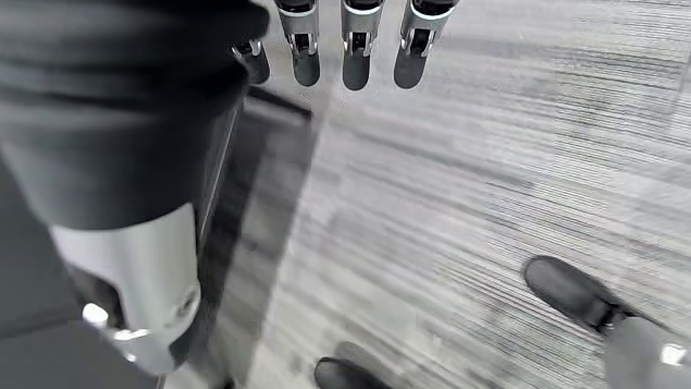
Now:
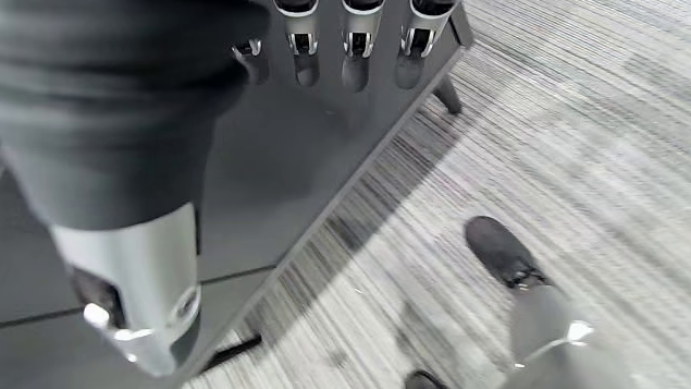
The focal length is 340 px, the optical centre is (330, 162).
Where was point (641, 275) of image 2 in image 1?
[464, 187]
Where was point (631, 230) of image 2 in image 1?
[446, 158]
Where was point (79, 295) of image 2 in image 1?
on the gripper
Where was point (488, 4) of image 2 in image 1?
hidden
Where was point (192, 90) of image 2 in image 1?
on the gripper
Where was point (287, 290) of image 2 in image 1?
[240, 325]
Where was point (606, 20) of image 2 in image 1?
hidden
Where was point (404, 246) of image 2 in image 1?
[311, 242]
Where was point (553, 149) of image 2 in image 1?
[379, 123]
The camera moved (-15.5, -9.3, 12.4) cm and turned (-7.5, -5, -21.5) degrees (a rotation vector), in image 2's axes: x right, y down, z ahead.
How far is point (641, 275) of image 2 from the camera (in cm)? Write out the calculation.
In image 1: (464, 187)
Lens distortion: small
Corrected for the turn = (464, 187) rotated by (7.5, 5, 21.5) degrees = (486, 198)
Disparity in x = 486 - 641 = -155 px
Pixels from centre = 486 - 330 = 156 px
Depth = (focal length * move right - pixels from centre * move ahead) / disparity = (340 * (-15.5) - 156 * 12.4) / (-155) = (-5270 - 1934.4) / (-155) = -7204.4 / (-155) = 46.5 cm
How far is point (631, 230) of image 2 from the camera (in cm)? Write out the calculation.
In image 1: (446, 158)
Lens distortion: small
Corrected for the turn = (446, 158) rotated by (7.5, 5, 21.5) degrees = (481, 164)
Disparity in x = 481 - 631 = -150 px
Pixels from centre = 481 - 330 = 151 px
Depth = (focal length * move right - pixels from centre * move ahead) / disparity = (340 * (-15.5) - 151 * 12.4) / (-150) = (-5270 - 1872.4) / (-150) = -7142.4 / (-150) = 47.6 cm
